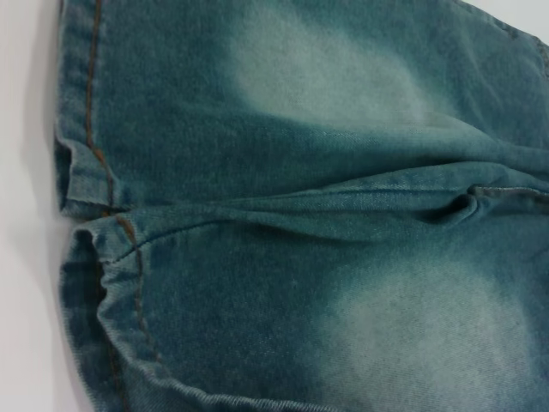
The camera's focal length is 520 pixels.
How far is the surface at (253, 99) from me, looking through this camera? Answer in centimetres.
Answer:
26.9cm.
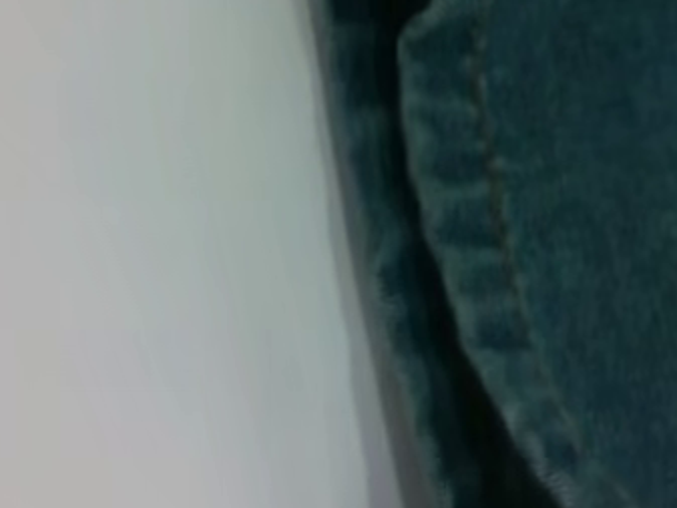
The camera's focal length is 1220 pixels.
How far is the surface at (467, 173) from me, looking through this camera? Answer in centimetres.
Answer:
20.4cm.
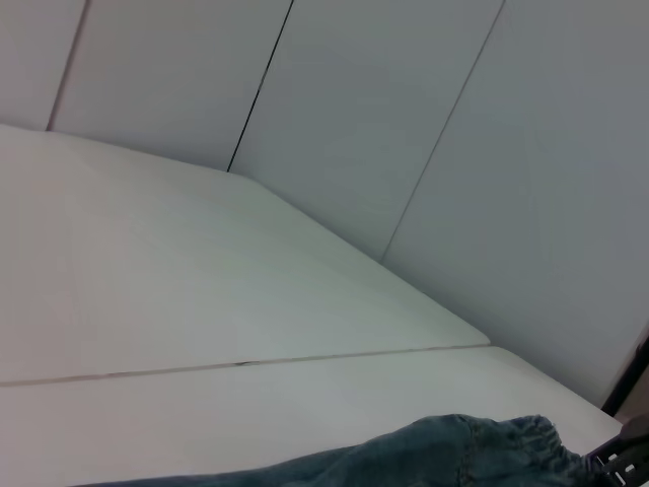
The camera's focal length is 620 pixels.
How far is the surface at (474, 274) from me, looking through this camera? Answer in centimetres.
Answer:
91.6cm.
